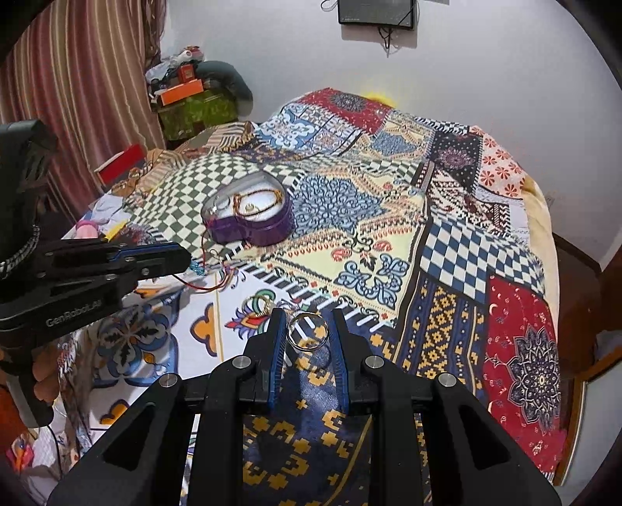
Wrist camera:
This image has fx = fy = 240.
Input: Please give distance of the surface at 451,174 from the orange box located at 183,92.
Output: around 152.7 centimeters
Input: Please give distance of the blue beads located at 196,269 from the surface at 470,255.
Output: around 28.0 centimeters
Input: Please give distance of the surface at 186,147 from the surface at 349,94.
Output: around 80.9 centimeters
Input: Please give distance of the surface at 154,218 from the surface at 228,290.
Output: around 19.4 centimeters
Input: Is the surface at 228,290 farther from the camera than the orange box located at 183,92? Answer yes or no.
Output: no
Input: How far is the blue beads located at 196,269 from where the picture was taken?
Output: around 20.9 centimeters
